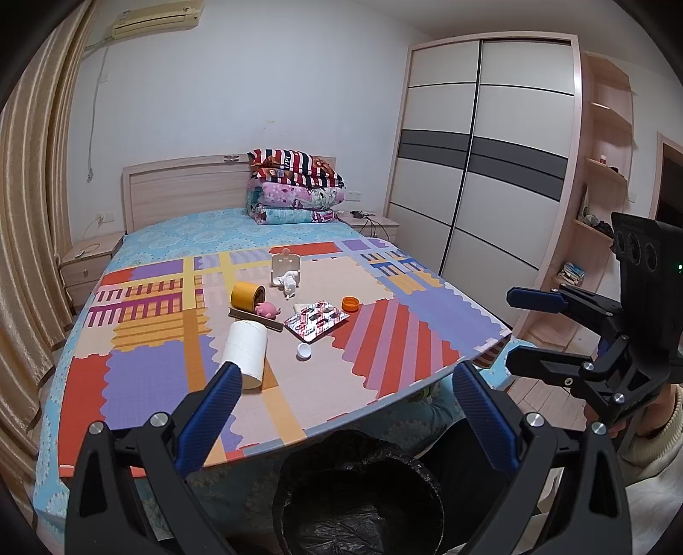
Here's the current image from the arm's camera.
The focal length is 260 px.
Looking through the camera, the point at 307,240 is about 150.2 cm away.
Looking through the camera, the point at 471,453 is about 39.8 cm away.
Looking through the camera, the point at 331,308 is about 44.2 cm away.
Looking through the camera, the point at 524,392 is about 123.4 cm away.
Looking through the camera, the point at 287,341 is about 37.3 cm away.
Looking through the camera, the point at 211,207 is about 181.0 cm away.
